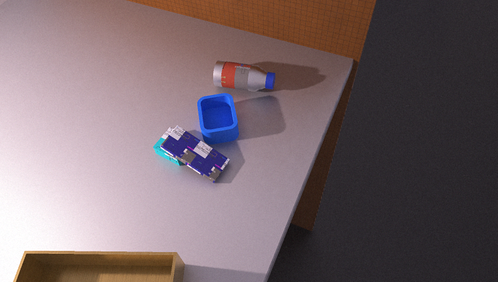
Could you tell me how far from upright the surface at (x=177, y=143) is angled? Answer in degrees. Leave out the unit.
73
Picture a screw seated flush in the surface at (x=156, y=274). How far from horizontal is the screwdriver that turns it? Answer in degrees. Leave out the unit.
90
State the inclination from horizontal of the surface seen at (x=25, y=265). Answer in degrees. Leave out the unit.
89
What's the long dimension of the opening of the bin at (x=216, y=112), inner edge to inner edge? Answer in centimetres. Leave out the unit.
6.7
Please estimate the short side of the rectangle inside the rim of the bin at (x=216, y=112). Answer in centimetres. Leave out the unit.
5.0
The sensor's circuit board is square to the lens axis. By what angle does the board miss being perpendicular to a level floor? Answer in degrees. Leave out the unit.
56
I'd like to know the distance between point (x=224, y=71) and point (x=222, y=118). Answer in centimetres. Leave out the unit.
8.4
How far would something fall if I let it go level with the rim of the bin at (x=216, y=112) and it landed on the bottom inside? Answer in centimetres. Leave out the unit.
2.8
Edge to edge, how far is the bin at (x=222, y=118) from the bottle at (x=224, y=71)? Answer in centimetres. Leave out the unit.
3.0
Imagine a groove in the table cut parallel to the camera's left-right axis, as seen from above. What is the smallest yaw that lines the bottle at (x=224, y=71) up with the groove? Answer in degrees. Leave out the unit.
13
